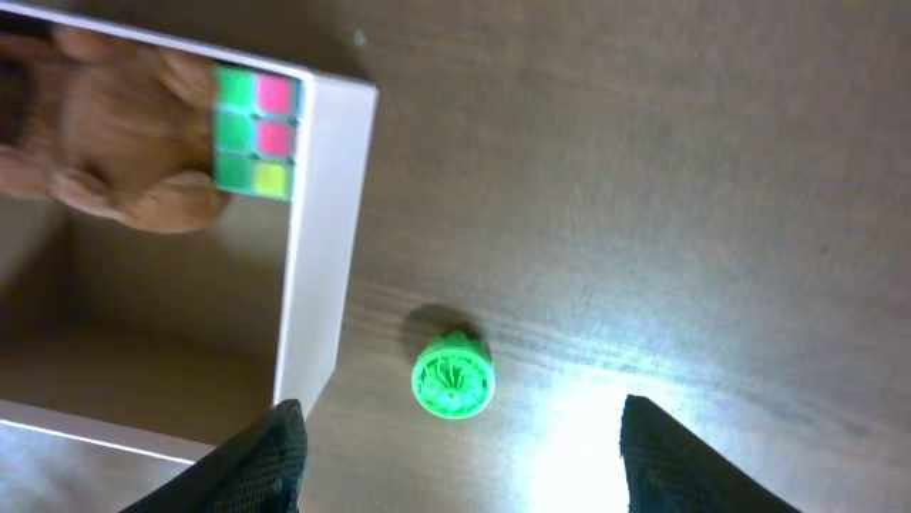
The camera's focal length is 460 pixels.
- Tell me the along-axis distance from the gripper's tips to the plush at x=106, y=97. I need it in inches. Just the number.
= 5
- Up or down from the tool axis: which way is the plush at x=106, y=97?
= up
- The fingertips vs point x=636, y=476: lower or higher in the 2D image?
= Higher.
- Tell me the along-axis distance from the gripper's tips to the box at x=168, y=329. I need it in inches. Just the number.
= 8
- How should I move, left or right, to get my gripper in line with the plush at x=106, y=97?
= left
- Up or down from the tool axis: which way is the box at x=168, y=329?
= down
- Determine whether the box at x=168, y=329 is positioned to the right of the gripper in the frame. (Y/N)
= N.
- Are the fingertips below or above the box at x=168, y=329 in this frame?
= Below.
